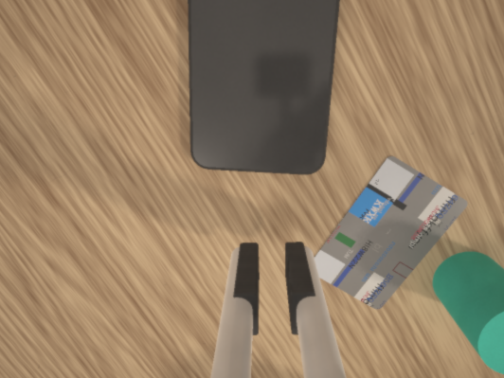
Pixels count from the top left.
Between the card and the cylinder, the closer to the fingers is the card.
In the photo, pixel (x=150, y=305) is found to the left of the gripper.
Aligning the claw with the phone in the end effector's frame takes 0.005 metres to the left and 0.115 metres up.
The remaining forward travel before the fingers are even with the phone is 0.021 metres.
